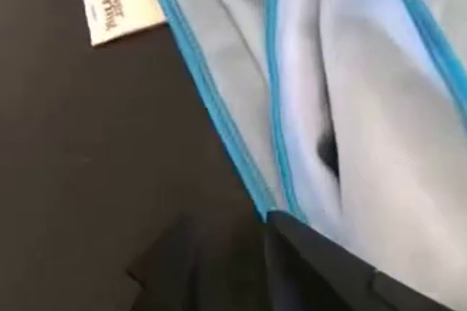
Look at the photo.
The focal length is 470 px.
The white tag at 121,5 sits 10 centimetres from the gripper's fingertips.
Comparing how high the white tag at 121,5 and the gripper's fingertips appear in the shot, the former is higher.
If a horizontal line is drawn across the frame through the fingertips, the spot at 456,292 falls below it.
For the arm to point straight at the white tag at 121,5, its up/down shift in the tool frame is 5 centimetres up.
